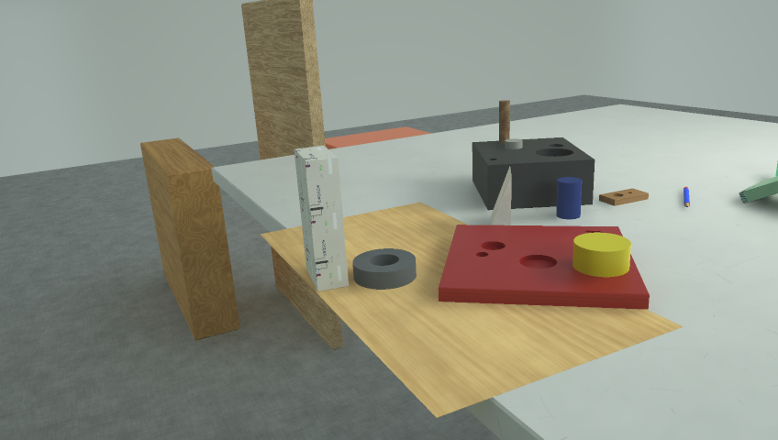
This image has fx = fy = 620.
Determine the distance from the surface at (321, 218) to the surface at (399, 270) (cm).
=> Approximately 9.5 centimeters.
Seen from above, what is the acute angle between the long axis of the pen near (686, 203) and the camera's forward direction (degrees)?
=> Approximately 25 deg.
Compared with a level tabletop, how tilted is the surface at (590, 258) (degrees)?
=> Approximately 90 deg.
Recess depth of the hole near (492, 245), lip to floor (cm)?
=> Approximately 0.7 centimeters.
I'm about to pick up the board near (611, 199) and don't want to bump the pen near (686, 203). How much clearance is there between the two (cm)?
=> Approximately 4.5 centimeters.
